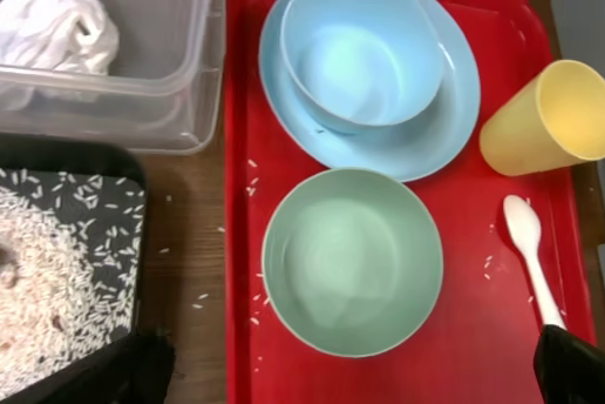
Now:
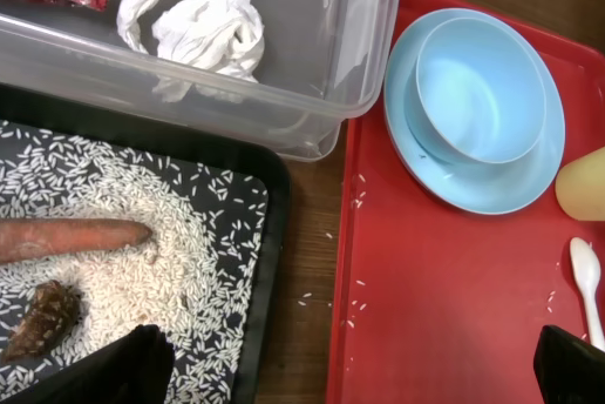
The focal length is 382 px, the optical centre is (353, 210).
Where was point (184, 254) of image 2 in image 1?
[51, 271]
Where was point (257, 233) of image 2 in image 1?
[137, 237]
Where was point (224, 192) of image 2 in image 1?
[94, 199]
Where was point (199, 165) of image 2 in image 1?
[62, 173]
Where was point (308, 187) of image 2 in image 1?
[192, 181]
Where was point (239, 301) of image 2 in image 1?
[123, 313]
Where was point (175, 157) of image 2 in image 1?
[32, 169]
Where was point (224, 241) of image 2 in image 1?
[99, 251]
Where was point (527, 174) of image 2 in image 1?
[443, 134]
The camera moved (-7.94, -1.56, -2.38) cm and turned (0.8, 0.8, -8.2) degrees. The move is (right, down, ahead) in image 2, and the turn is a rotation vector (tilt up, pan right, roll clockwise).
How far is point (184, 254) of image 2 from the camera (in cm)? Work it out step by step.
Match in image 1: (51, 271)
Lens distortion: small
Corrected for the turn = (51, 271) rotated by (-0.8, -0.8, 8.2) degrees = (36, 232)
Parallax in x = 36 − 184 = -148 px
Pixels from centre = 36 − 353 = -317 px
Depth = (focal length × move right − pixels from centre × move ahead) / parallax = (382 × (-7.94) − (-317) × (-2.38)) / (-148) = (-3033.08 − 754.46) / (-148) = -3787.54 / (-148) = 25.6 cm
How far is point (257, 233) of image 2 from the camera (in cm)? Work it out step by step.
Match in image 1: (137, 237)
Lens distortion: small
Corrected for the turn = (137, 237) rotated by (-0.8, -0.8, 8.2) degrees = (128, 211)
Parallax in x = 128 − 257 = -129 px
Pixels from centre = 128 − 353 = -225 px
Depth = (focal length × move right − pixels from centre × move ahead) / parallax = (382 × (-7.94) − (-225) × (-2.38)) / (-129) = (-3033.08 − 535.5) / (-129) = -3568.58 / (-129) = 27.7 cm
